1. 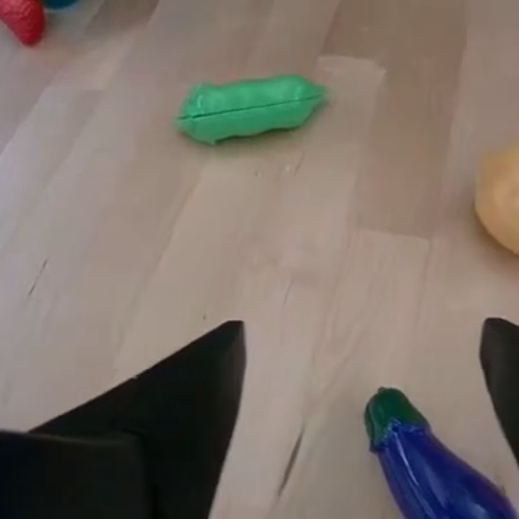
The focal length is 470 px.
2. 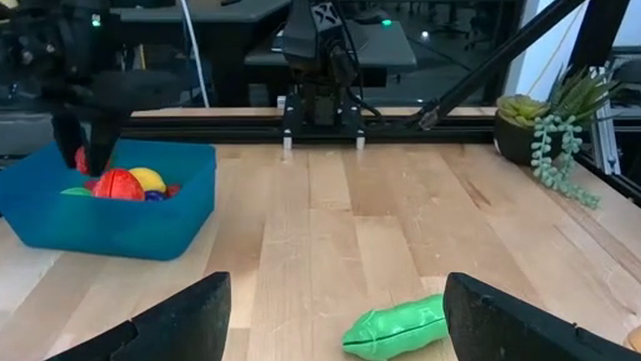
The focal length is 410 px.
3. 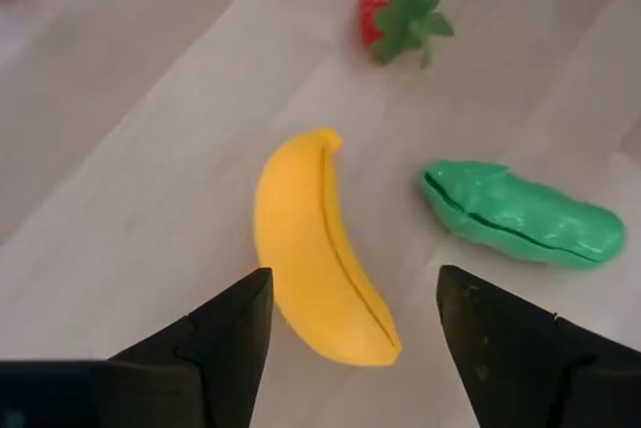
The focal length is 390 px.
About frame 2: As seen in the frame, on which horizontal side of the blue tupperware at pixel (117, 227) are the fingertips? right
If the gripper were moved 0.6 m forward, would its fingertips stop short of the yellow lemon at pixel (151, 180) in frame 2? no
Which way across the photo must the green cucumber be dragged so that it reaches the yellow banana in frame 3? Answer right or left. left
